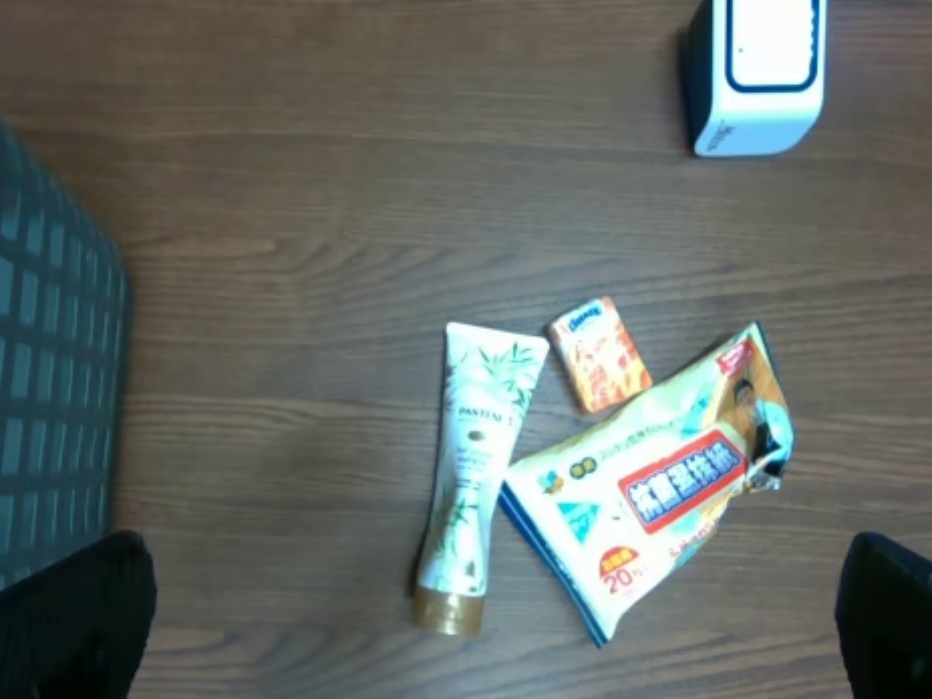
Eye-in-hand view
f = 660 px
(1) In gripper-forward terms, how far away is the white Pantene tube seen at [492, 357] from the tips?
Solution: approximately 35 cm
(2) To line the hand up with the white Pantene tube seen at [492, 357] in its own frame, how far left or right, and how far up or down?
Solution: 1 cm right / 15 cm down
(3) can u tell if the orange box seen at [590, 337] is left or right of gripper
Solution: right
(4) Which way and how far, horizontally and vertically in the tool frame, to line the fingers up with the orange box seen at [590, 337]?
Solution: 8 cm right / 14 cm down
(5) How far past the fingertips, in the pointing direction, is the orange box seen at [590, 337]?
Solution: approximately 36 cm
